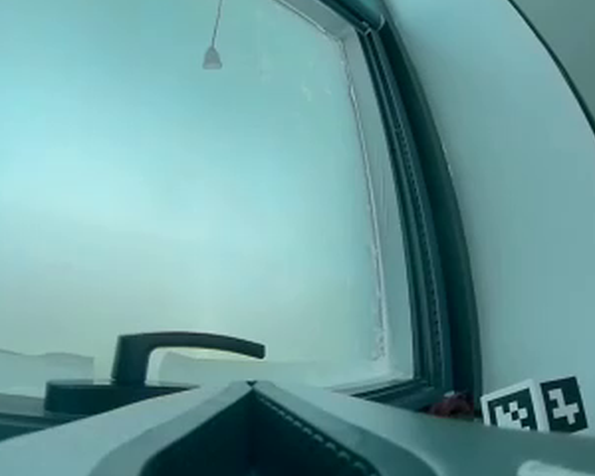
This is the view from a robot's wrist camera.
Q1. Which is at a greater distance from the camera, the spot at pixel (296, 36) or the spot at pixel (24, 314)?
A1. the spot at pixel (296, 36)

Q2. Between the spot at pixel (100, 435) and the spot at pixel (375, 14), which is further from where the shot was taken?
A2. the spot at pixel (375, 14)

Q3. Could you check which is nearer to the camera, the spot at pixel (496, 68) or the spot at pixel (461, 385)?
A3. the spot at pixel (461, 385)

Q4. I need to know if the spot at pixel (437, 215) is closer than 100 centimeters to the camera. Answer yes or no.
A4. yes

